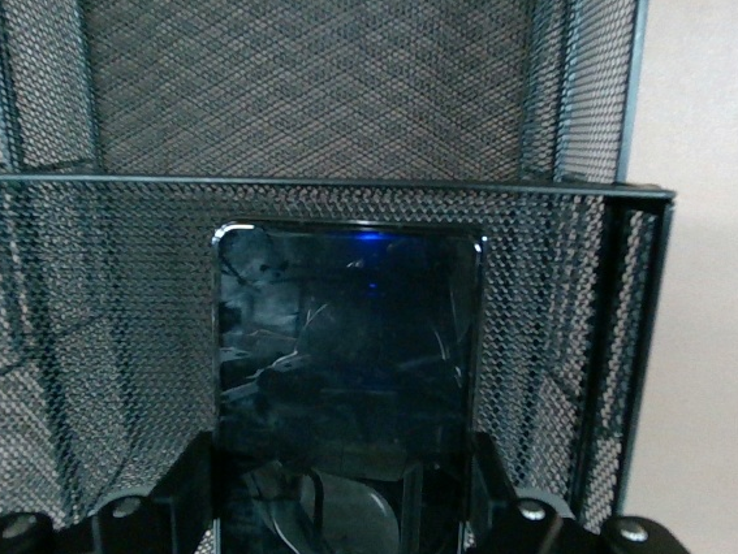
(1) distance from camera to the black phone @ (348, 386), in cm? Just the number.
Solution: 13.9
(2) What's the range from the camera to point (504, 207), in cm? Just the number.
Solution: 15.3
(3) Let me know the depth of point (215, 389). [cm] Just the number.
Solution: 14.1
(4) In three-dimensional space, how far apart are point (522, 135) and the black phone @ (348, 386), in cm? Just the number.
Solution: 19.4
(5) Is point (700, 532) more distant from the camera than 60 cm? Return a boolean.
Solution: false
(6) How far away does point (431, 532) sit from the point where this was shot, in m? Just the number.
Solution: 0.143
